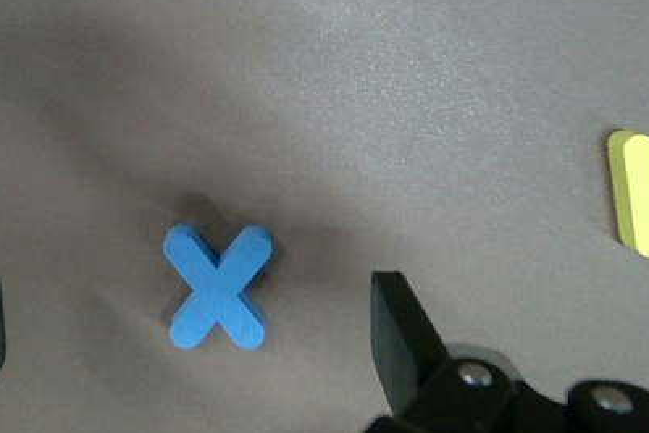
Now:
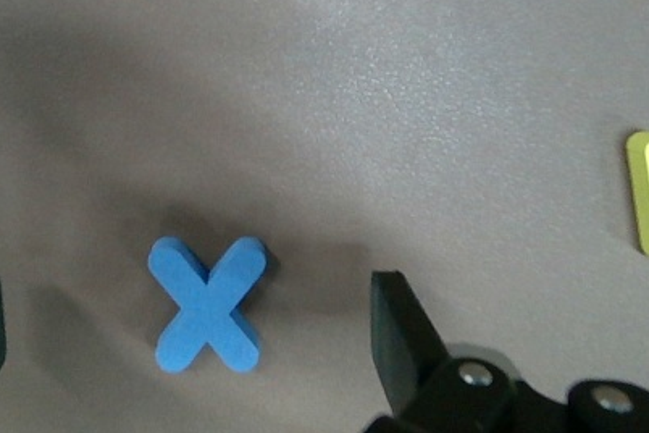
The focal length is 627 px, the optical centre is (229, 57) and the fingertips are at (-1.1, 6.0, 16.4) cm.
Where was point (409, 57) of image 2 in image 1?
[405, 60]
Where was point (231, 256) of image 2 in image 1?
[240, 242]
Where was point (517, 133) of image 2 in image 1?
[505, 131]
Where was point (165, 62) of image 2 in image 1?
[178, 62]
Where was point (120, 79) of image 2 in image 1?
[133, 77]
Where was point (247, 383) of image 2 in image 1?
[254, 360]
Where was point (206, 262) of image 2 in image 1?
[216, 248]
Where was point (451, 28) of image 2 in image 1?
[444, 33]
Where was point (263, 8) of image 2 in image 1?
[271, 14]
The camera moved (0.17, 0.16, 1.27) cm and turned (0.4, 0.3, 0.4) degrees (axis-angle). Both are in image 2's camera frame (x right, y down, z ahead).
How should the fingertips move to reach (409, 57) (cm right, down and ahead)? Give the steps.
Match in image 1: (405, 60)
Lens distortion: small
Corrected for the turn = (405, 60) rotated by (-0.4, -0.3, -0.4) degrees = (402, 63)
Shift in x = 402 - 409 = -7 px, too small to triangulate
Depth ≈ 15.7 cm
Right of the camera = (x - centre x) × depth / focal length = (409 - 229) × 15.7 / 627 = 4.5 cm
Down from the camera = (y - centre y) × depth / focal length = (57 - 57) × 15.7 / 627 = 0.0 cm
From the fingertips = (right, down, depth) - fingertips = (4.5, 0.0, 15.7) - (-1.1, 6.0, 16.4) = (5.6, -6.0, -0.7) cm
Would closing now pinch that exact spot? no
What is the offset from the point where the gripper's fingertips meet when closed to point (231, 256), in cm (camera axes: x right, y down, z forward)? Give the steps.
Match in image 1: (240, 242)
Lens distortion: small
Corrected for the turn = (240, 242) rotated by (-0.4, -0.3, -0.4) degrees = (238, 247)
Shift in y = 247 - 256 = -9 px, too small to triangulate
Depth ≈ 15.1 cm
Right of the camera = (x - centre x) × depth / focal length = (231 - 229) × 15.1 / 627 = 0.0 cm
Down from the camera = (y - centre y) × depth / focal length = (256 - 57) × 15.1 / 627 = 4.8 cm
From the fingertips = (right, down, depth) - fingertips = (0.0, 4.8, 15.1) - (-1.1, 6.0, 16.4) = (1.1, -1.2, -1.3) cm
Would closing now pinch that exact spot? maybe
